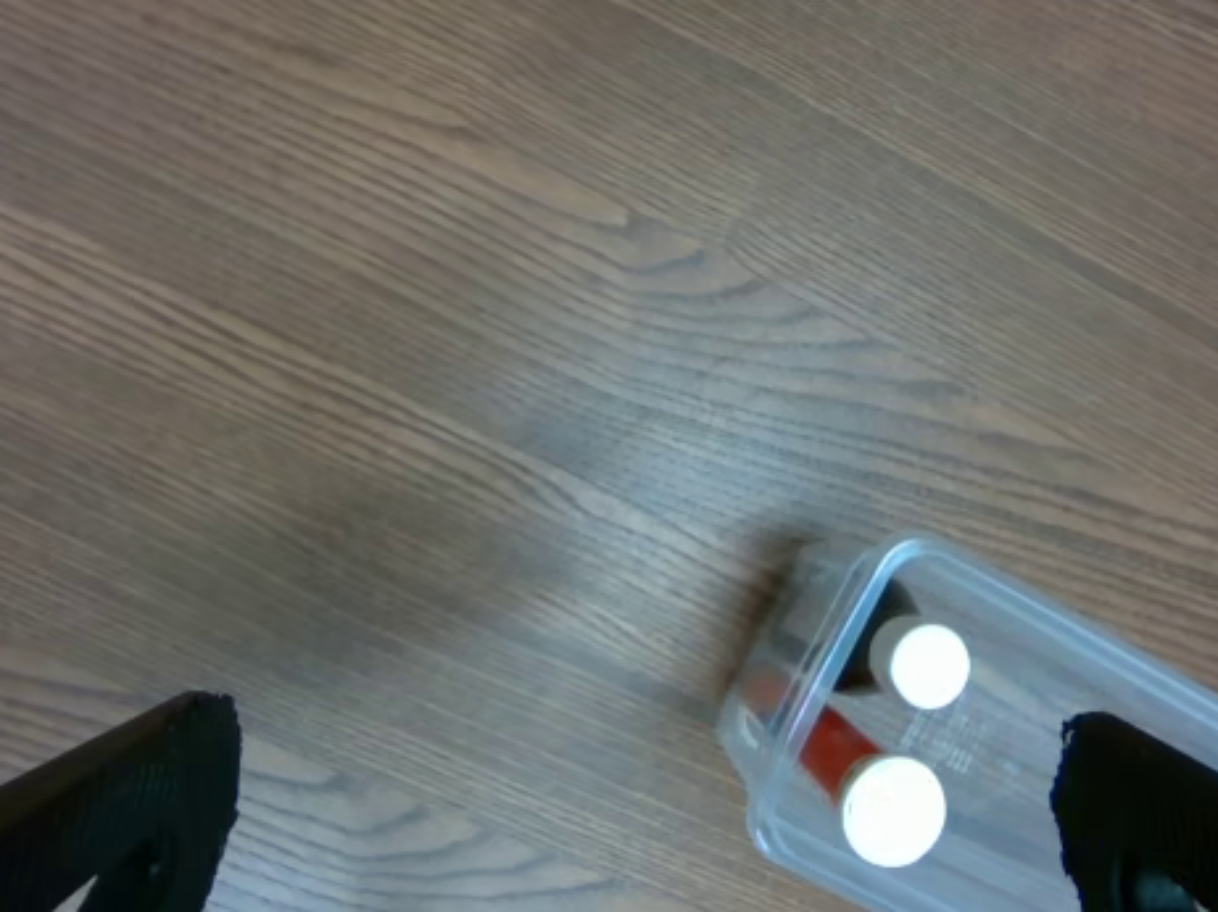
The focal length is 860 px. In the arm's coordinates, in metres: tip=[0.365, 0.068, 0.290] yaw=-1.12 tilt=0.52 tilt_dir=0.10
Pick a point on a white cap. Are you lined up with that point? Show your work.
White cap: pixel (889, 794)
Going straight down, the gripper lands at: (517, 530)
Error right in the picture ≈ 0.110 m
Error up in the picture ≈ -0.073 m
Picture right, in the arm's axes = (cos(yaw), sin(yaw)) = (cos(-1.12), sin(-1.12)) = (0.436, -0.900)
Picture up, in the arm's axes = (-sin(yaw), cos(yaw)) = (0.900, 0.436)
Move = error right × picture right + error up × picture up = 0.110 × (0.436, -0.900) + (-0.073) × (0.900, 0.436) = (-0.018, -0.131) m
Target = tip + move = (0.365, 0.068) + (-0.018, -0.131) = (0.347, -0.063) m
Length of the move = √((-0.018)² + (-0.131)²) = 0.132 m
Lined up (within 0.02 m)? 0.132 ≥ 0.02, so no
